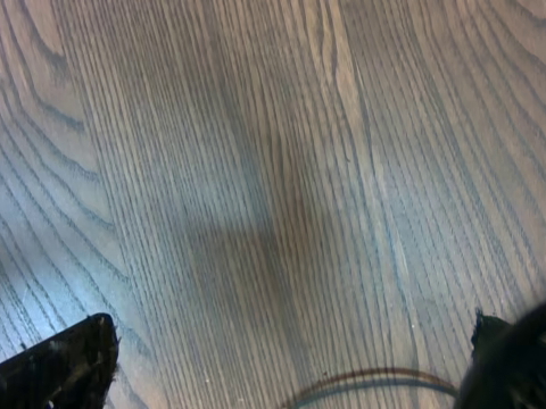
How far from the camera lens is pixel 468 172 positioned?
0.224 meters

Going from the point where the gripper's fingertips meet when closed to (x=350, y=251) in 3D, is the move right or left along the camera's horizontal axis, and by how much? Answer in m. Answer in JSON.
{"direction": "right", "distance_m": 0.043}

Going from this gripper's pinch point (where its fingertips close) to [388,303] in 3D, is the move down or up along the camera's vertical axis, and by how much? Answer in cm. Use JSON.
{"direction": "down", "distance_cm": 2.9}

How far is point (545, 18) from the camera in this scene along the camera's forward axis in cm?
21.9

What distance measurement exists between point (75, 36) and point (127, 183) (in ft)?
0.294

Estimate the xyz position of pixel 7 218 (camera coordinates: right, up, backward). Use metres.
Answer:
(-0.156, -0.008, -0.228)

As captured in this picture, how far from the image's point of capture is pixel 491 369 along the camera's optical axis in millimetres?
84

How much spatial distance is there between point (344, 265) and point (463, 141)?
0.354 feet

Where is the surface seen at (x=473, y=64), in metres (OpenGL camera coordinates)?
(0.125, 0.088, -0.221)

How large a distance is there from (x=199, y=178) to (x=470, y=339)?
0.654 ft

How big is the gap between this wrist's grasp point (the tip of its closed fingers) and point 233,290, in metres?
0.137

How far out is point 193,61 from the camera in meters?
0.221

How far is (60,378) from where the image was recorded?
0.252 feet

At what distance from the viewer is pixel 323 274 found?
8.95 inches

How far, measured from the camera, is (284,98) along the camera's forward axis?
0.730ft

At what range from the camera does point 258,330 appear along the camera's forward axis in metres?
0.229

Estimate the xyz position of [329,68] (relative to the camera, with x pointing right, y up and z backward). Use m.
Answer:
(0.034, 0.082, -0.222)

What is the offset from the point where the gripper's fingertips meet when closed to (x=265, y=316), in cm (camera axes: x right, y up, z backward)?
(-1.0, -3.5, -13.3)

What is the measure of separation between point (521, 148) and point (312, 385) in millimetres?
201

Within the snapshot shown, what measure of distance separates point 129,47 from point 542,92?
25.5cm

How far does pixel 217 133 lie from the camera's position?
8.80 inches

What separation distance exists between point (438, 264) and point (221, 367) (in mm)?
150
